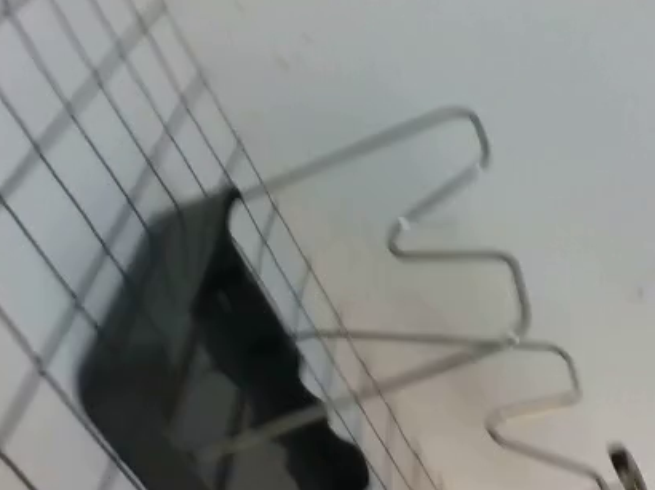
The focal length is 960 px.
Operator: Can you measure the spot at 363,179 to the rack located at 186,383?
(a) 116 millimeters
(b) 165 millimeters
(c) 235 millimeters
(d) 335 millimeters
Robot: (c)
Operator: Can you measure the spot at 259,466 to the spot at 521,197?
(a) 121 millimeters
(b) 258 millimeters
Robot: (b)
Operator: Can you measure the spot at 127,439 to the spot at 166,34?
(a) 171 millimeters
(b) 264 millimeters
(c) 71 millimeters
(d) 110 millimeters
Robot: (b)
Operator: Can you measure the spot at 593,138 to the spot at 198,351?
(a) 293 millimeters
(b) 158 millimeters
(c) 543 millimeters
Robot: (a)
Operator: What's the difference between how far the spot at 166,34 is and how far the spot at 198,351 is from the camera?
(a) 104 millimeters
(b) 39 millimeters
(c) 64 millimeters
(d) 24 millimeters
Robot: (a)
